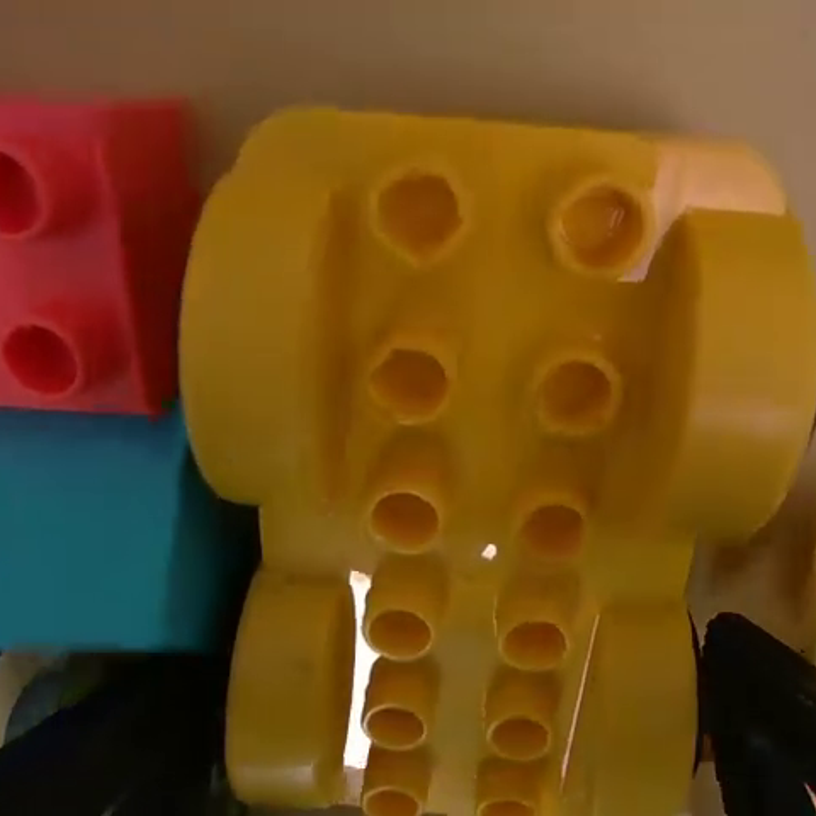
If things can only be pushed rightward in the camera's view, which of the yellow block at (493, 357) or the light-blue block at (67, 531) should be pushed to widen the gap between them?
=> the yellow block
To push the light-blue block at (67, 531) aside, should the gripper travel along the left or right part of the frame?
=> left
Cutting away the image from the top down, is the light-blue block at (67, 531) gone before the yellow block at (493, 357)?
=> no
